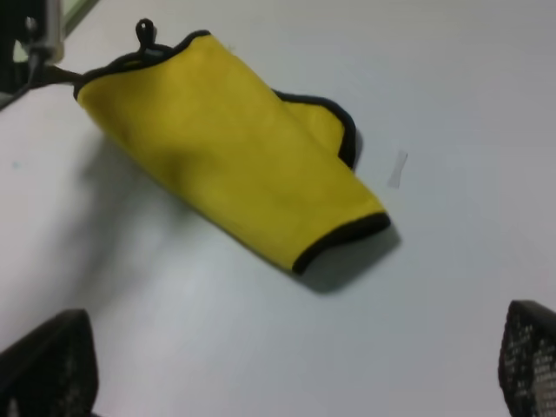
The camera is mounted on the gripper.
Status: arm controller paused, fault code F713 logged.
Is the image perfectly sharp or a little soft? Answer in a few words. A little soft
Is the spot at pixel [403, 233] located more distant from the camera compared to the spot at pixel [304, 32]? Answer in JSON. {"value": false}
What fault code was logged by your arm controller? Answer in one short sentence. The logged fault code is F713.
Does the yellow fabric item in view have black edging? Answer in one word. Yes
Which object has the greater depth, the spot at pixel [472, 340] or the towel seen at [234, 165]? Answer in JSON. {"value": "towel seen at [234, 165]"}
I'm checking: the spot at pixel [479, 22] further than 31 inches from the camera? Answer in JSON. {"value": false}
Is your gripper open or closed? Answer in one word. Open
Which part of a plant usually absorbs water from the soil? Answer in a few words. The roots
